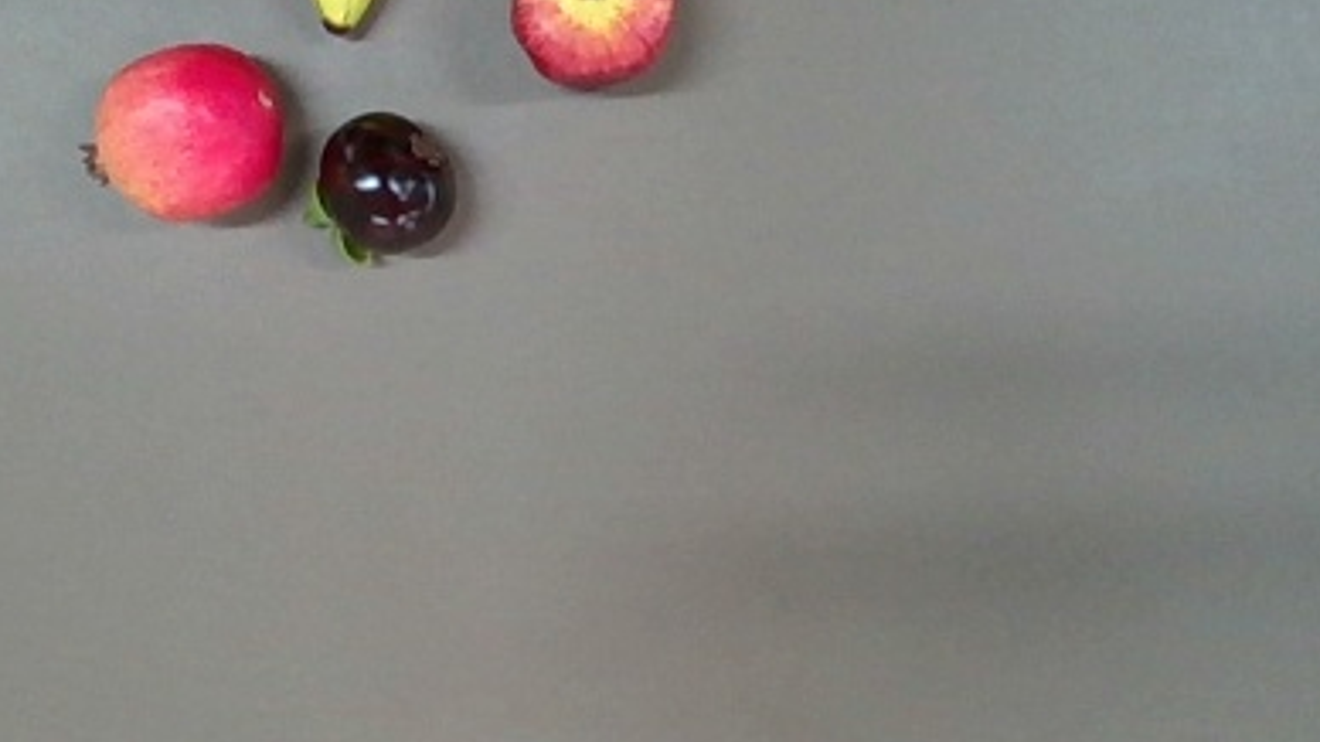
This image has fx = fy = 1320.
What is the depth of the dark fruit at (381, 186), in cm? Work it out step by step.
Real size ≈ 6.0 cm
Edges: (333, 134), (430, 239)
Apparent size = √((430 − 333)² + (239 − 134)²) = 143 px
Distance from the camera = focal length × real size / apparent size = 1320 × 6.0 / 143 = 55.4 cm
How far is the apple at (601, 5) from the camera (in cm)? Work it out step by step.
Real size ≈ 6.3 cm
Edges: (515, 5), (671, 5)
Apparent size = 671 − 515 = 156 px
Distance from the camera = focal length × real size / apparent size = 1320 × 6.3 / 156 = 53.3 cm
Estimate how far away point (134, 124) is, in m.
0.543
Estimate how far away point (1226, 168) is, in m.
0.581
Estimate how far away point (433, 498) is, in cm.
63.1
